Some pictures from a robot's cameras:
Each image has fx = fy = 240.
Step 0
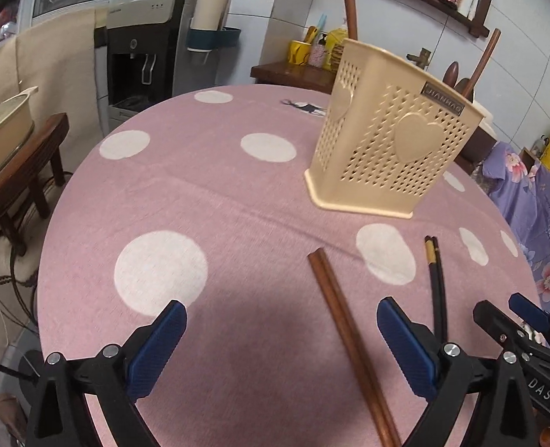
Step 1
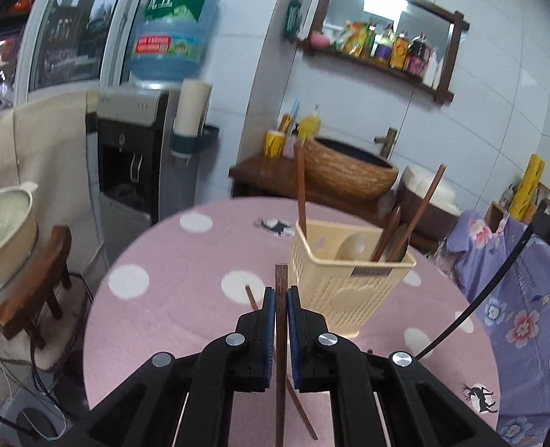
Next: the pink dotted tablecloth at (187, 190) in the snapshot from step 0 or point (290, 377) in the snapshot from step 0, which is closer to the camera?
point (290, 377) in the snapshot from step 0
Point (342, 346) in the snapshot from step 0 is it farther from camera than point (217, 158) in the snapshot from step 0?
no
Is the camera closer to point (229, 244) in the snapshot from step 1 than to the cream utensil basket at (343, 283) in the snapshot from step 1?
no
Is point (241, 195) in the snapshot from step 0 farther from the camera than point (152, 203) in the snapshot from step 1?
no
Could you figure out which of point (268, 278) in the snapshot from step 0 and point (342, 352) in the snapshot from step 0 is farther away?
point (268, 278) in the snapshot from step 0
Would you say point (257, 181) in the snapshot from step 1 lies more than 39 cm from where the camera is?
yes
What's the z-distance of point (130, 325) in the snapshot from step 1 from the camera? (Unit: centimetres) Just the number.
25.0
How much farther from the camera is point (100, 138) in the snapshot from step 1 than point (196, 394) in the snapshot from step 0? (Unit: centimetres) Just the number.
54.3
